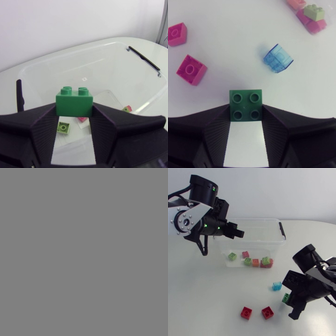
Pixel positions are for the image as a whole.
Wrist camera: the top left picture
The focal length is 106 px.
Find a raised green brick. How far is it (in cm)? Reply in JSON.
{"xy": [74, 101], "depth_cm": 9.4}
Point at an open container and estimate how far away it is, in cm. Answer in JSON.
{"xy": [115, 60], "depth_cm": 29.8}
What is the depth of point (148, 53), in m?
0.538
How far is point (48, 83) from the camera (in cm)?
25.7
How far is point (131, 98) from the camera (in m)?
0.318
